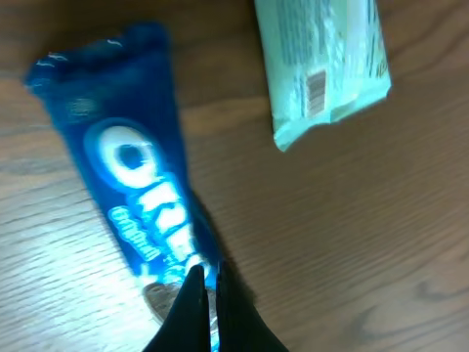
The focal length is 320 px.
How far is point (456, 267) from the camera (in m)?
0.291
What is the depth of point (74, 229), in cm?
16.7
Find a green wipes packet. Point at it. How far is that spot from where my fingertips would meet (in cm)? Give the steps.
Where the fingertips would meet: pixel (202, 291), depth ≈ 9.5 cm
Green wipes packet: pixel (328, 78), depth ≈ 16.7 cm
Ahead = object depth - fingertip depth = 16.7 - 9.5 = 7.2 cm
Right of the fingertips ≈ 6.7 cm
Down from the fingertips ≈ -8.6 cm
Total distance = sqrt(ahead^2 + right^2 + down^2) = sqrt(7.2^2 + 6.7^2 + (-8.6)^2) = 13.1 cm
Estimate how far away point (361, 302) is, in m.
0.260
